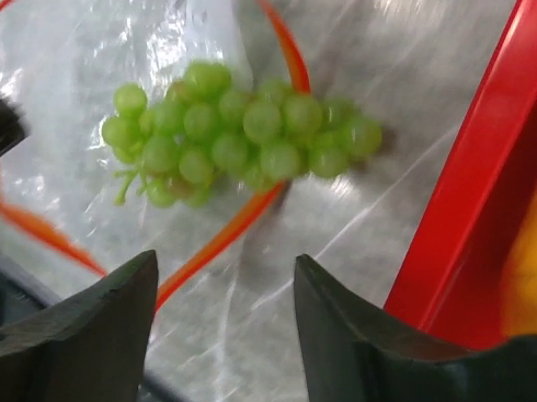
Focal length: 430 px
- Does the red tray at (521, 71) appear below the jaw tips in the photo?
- No
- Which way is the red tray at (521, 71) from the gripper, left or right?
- Right
